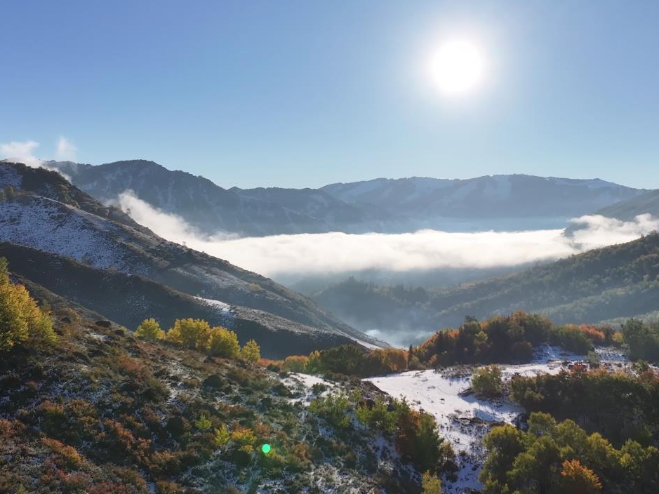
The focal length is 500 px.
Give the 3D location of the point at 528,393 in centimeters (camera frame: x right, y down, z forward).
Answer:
(2179, 1610, 5265)

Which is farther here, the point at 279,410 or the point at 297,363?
the point at 297,363

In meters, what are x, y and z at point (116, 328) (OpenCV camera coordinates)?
(-20.86, 8.28, 50.36)

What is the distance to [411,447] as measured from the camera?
130 feet

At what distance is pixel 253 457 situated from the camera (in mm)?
32993

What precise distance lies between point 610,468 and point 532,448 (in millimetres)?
6656

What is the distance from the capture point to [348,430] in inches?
1591

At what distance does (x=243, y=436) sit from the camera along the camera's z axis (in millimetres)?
34084

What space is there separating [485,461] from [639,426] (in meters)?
16.9

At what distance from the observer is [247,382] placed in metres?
44.8

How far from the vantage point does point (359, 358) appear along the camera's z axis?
7037cm

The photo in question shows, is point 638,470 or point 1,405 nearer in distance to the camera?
point 1,405

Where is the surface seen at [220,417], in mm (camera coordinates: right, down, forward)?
(-7946, 12754, 37039)

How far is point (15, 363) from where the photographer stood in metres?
33.7

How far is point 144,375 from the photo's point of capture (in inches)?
1514

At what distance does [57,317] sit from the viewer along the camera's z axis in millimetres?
45915

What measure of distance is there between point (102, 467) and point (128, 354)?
613 inches

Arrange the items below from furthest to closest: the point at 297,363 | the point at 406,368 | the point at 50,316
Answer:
the point at 406,368 → the point at 297,363 → the point at 50,316

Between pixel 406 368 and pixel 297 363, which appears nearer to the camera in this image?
pixel 297 363

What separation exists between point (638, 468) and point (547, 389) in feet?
53.2

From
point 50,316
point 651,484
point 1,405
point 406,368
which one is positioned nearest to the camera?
point 1,405

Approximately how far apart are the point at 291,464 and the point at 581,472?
69.3ft

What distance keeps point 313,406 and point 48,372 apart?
64.7 ft
